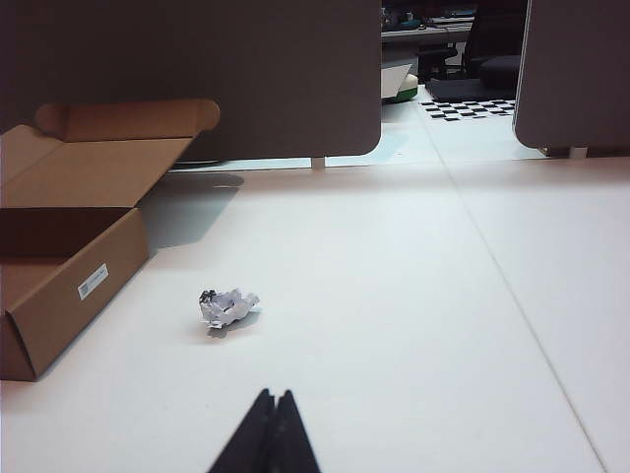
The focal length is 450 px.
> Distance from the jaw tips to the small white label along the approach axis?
0.261 meters
